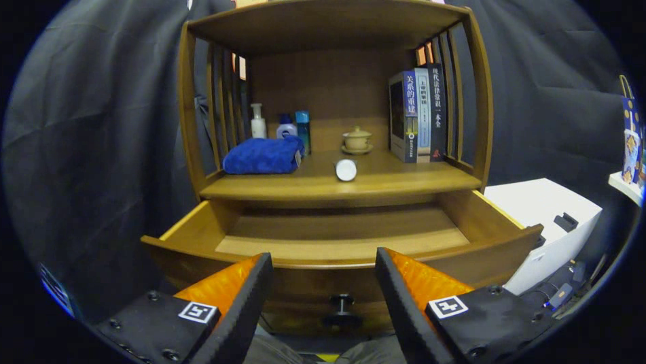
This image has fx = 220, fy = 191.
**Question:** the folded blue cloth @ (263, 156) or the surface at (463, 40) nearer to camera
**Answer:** folded blue cloth @ (263, 156)

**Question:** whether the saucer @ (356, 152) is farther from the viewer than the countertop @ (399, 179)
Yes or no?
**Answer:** yes

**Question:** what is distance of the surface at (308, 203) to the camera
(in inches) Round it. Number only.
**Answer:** 22

